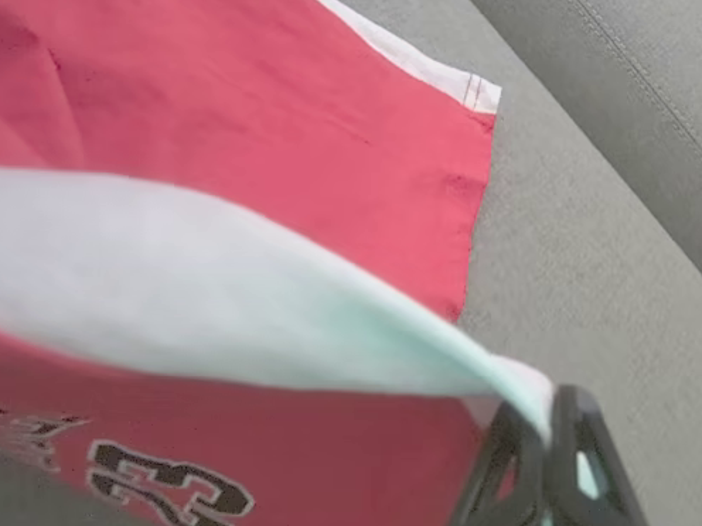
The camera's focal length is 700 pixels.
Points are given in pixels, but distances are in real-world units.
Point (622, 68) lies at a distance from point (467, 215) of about 11.4 inches.
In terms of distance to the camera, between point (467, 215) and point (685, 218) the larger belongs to point (685, 218).
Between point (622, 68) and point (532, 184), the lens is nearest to point (532, 184).
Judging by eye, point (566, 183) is 14.3 inches from the camera.
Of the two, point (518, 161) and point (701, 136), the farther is point (701, 136).
